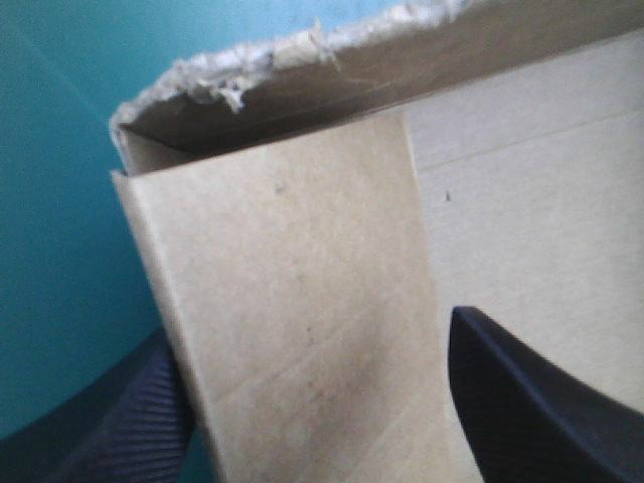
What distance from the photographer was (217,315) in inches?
3.76

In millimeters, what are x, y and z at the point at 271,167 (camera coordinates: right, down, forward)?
(-10, -11, 109)

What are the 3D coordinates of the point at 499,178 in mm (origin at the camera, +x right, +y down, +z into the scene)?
(71, -15, 195)

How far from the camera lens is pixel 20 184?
190mm

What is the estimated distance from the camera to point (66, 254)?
19.5 centimetres

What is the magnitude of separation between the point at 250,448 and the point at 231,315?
0.092 feet

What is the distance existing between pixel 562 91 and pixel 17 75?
20.3cm

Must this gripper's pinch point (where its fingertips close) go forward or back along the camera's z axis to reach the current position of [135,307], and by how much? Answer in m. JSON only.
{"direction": "forward", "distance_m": 0.081}

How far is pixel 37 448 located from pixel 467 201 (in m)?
0.164

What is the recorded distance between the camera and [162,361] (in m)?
0.095

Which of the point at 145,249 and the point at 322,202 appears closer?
the point at 145,249

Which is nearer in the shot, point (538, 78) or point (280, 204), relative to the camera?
point (280, 204)

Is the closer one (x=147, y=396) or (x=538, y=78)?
(x=147, y=396)

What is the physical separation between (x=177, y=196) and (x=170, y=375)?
0.037m

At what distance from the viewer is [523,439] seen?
0.268ft

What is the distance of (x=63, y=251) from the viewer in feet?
0.638

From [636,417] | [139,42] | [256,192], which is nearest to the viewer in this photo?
[636,417]

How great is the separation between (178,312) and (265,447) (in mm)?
39

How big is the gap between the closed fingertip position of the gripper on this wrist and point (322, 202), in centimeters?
3.6

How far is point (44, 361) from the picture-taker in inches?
7.96

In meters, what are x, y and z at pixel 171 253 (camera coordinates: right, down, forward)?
(-0.025, 0.006, 0.087)

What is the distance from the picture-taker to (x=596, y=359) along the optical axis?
0.699 ft

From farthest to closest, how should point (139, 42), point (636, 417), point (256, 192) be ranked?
point (139, 42), point (256, 192), point (636, 417)

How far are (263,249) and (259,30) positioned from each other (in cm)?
11.3

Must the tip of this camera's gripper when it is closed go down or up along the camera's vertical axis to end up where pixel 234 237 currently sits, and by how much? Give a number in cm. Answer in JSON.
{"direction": "up", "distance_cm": 2.7}

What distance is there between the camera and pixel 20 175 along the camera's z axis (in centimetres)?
18.9

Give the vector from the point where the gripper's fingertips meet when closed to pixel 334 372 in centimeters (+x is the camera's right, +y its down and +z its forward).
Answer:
(0.3, 0.8, 0.7)
